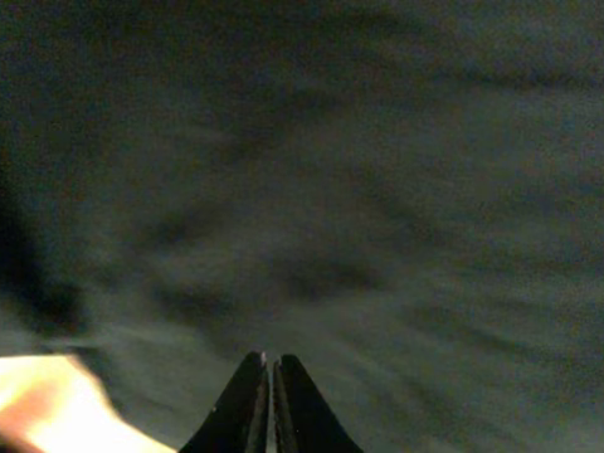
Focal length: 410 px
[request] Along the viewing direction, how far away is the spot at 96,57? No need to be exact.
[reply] Approx. 16 cm.
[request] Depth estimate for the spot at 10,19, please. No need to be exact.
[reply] Approx. 17 cm.
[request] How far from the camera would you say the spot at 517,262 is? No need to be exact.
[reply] Approx. 14 cm.
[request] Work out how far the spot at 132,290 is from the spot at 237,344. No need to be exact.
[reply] Approx. 6 cm.
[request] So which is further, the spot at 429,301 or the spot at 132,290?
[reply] The spot at 132,290.
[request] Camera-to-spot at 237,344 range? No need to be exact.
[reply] Approx. 19 cm.
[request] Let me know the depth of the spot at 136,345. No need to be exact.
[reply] Approx. 22 cm.
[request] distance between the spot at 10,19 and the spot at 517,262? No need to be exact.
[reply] Approx. 23 cm.
